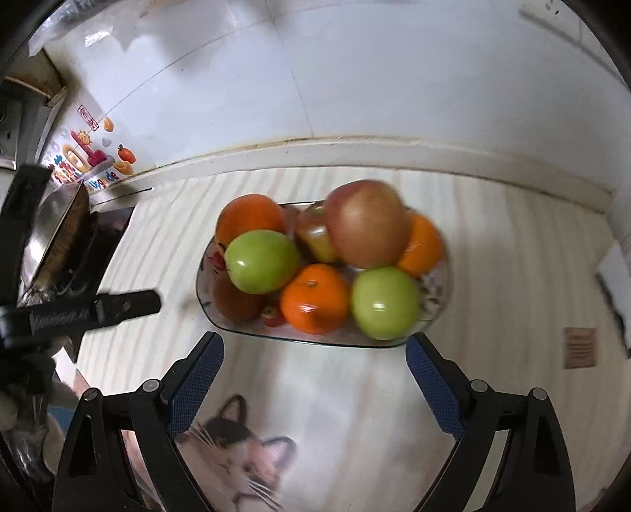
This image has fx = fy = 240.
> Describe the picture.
A gripper is held over a plate of apples, oranges and other fruit on a pale striped surface with a cat picture on it.
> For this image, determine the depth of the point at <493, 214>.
I'd estimate 9.3 in.
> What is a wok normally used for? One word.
Cooking
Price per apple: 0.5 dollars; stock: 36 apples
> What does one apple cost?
One apple costs 0.5 dollars.
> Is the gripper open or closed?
The gripper is open.
